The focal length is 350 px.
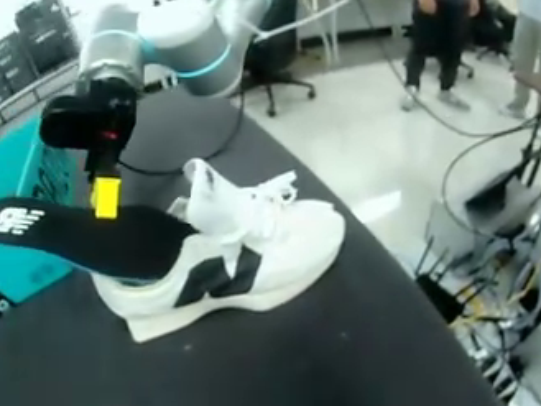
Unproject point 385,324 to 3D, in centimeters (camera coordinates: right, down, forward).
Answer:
(12.6, 12.6, 34.3)

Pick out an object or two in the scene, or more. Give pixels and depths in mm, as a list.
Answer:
- shoe (226, 252): 344 mm
- insole (84, 237): 307 mm

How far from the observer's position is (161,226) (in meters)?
0.346

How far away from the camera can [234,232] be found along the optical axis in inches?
13.48

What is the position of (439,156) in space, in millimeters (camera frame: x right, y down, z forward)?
(966, -309, 1837)

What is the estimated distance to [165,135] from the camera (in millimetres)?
744

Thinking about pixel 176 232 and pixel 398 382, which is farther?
pixel 176 232

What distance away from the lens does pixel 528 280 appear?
0.863 metres

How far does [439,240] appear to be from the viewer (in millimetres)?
1074

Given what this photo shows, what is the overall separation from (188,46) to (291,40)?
2.013m

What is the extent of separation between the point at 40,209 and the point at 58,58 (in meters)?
2.601

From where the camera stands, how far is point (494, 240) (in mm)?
935

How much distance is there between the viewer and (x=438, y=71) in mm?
2841

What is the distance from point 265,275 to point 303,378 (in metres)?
0.116

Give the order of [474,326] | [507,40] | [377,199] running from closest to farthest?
1. [474,326]
2. [377,199]
3. [507,40]

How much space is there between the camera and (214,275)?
1.135ft

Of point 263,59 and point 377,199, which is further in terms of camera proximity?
point 263,59

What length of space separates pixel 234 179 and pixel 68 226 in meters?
0.305
